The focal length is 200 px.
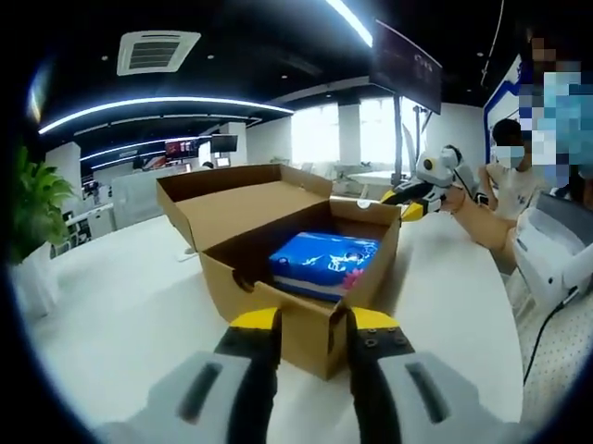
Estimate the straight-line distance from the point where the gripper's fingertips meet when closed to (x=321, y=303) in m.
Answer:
0.12

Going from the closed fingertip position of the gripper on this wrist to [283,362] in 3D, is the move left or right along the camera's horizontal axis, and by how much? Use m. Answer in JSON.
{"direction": "left", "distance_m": 0.022}

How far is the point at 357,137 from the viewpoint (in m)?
4.28

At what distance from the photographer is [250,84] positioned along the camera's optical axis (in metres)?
3.12

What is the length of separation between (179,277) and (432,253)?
49.4 cm

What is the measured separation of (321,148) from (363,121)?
1.30 meters

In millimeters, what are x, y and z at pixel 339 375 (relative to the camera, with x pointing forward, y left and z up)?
(138, -27, -137)

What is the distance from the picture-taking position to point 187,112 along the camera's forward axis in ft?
11.68

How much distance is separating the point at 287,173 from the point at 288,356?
15.57 inches

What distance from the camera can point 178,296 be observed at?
23.7 cm

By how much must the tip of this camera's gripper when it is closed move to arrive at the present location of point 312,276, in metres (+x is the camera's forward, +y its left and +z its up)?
(0.106, -0.006, -0.011)

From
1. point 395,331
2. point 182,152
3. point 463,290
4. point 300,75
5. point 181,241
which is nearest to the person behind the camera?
point 395,331

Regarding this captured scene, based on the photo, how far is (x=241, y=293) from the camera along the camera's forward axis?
0.14m

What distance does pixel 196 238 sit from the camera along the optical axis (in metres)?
0.20

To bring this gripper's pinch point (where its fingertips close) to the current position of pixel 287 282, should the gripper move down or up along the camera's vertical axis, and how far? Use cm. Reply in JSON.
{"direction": "down", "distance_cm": 2.6}

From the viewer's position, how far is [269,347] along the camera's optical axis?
71mm

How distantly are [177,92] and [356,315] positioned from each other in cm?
429.6

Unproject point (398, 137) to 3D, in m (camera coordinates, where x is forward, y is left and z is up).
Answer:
(0.843, -0.450, 0.445)

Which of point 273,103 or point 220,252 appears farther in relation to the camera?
point 273,103

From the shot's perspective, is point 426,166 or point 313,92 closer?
point 426,166

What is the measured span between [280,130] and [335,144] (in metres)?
1.80

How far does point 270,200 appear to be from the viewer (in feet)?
1.11

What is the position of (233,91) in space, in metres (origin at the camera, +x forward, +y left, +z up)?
(3.213, 1.650, 2.875)

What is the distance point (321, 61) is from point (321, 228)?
3601 millimetres

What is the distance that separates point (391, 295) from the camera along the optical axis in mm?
243

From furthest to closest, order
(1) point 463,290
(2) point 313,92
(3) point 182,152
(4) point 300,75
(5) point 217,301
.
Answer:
(2) point 313,92 → (4) point 300,75 → (3) point 182,152 → (1) point 463,290 → (5) point 217,301

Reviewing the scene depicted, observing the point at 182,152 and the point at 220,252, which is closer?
the point at 220,252
